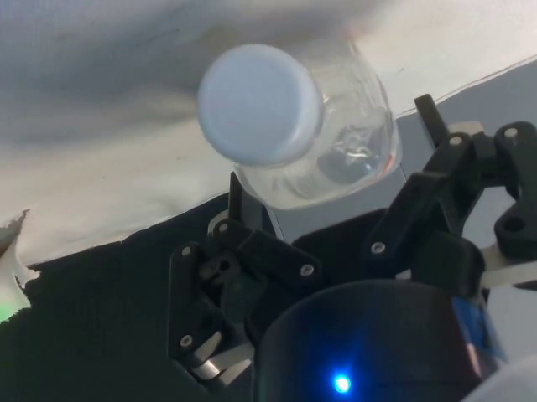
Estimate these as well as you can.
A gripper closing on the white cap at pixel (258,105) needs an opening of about 0.034 m.
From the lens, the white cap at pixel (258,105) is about 0.134 m away.
